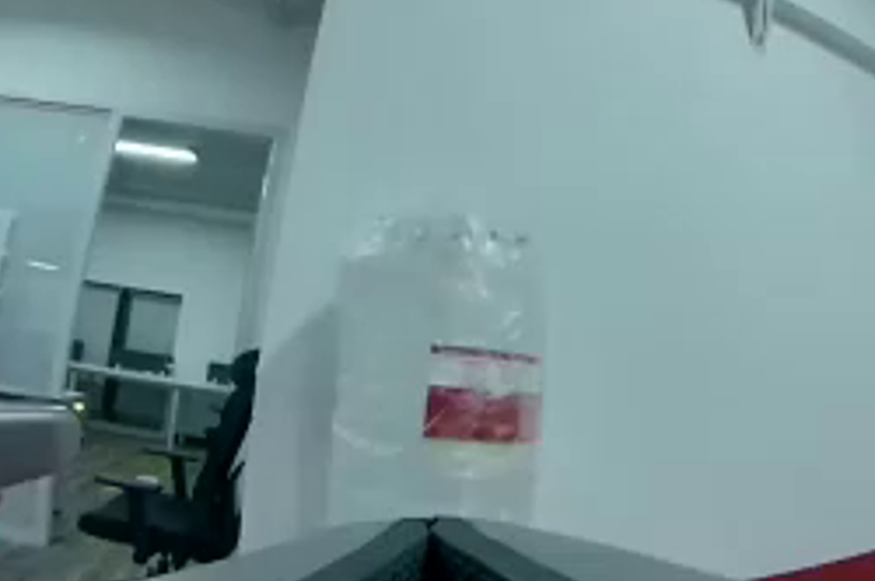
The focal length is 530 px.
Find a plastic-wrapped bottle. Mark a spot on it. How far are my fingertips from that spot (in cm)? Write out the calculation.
Where the fingertips would meet: at (399, 495), depth ~ 10.7 cm
Plastic-wrapped bottle: at (442, 330), depth ~ 52.7 cm
Forward = object depth - fingertip depth = 52.7 - 10.7 = 42.0 cm
Right of the fingertips ~ 1.7 cm
Down from the fingertips ~ 3.2 cm
Total distance = sqrt(forward**2 + right**2 + down**2) = sqrt(42.0**2 + 1.7**2 + 3.2**2) = 42.2 cm
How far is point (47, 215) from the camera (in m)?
2.379
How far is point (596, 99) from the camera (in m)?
0.935
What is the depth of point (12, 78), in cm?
225.1
